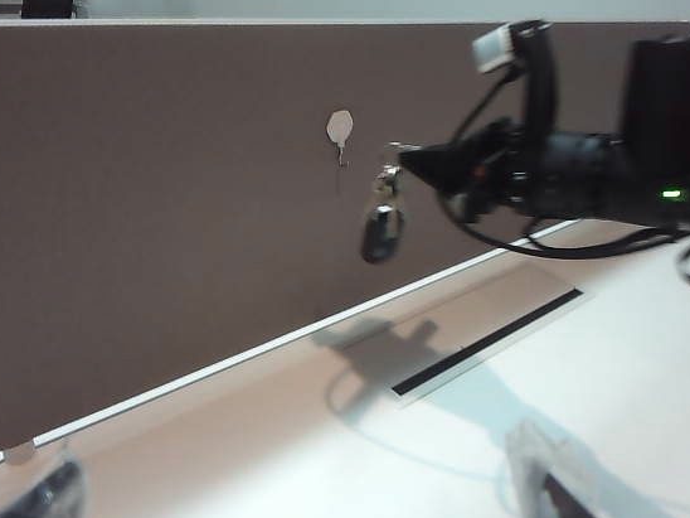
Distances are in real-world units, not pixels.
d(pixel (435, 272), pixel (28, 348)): 487 millimetres
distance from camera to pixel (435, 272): 763 millimetres
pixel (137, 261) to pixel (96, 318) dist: 55 millimetres
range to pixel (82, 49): 372 millimetres
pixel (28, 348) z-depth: 437 millimetres
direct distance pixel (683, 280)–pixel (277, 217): 651 millimetres
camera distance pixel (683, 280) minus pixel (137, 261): 385 millimetres
